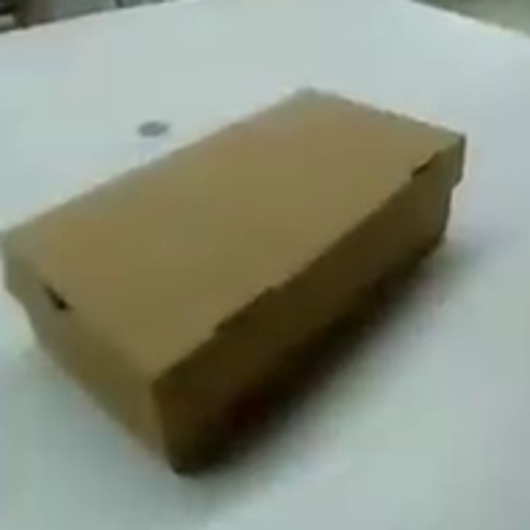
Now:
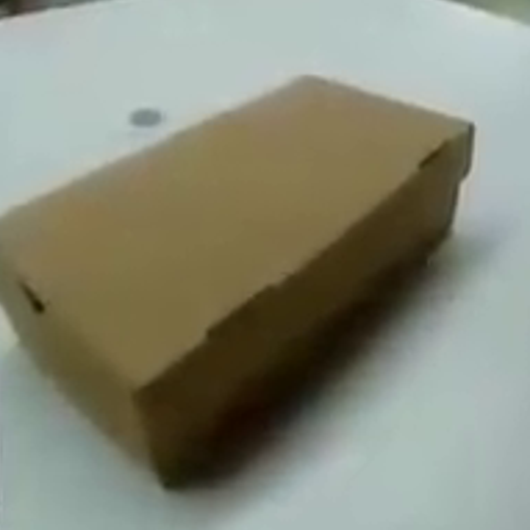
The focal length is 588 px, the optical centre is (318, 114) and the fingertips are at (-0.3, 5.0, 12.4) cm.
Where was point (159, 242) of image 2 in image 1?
[172, 246]
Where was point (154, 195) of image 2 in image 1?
[164, 203]
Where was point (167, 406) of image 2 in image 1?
[180, 399]
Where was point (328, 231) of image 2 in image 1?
[326, 237]
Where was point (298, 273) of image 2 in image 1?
[298, 276]
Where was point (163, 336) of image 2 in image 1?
[175, 332]
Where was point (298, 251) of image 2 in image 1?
[298, 255]
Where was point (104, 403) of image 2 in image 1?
[121, 396]
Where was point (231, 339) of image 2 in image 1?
[236, 338]
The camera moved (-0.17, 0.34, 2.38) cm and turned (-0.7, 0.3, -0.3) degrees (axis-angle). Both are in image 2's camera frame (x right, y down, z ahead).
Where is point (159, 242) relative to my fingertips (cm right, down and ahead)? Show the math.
In image 1: (172, 246)
Lens distortion: small
Corrected for the turn = (172, 246) rotated by (0.7, -0.3, 0.3) degrees = (168, 238)
Parallax in x = 168 - 159 = 9 px, too small to triangulate
Depth by eye ≈ 28.3 cm
Right of the camera ≈ -8.0 cm
Down from the camera ≈ 6.5 cm
Offset = (right, down, depth) - fingertips = (-8.0, 6.5, 28.3) - (-0.3, 5.0, 12.4) = (-7.7, 1.5, 15.9) cm
Between the fingers? no
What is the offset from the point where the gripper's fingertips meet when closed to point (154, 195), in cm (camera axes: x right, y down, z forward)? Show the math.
In image 1: (164, 203)
Lens distortion: small
Corrected for the turn = (164, 203) rotated by (0.7, -0.3, 0.3) degrees = (161, 195)
Parallax in x = 161 - 154 = 7 px, too small to triangulate
Depth by eye ≈ 32.1 cm
Right of the camera ≈ -9.3 cm
Down from the camera ≈ 4.6 cm
Offset = (right, down, depth) - fingertips = (-9.3, 4.6, 32.1) - (-0.3, 5.0, 12.4) = (-9.0, -0.4, 19.7) cm
Between the fingers? no
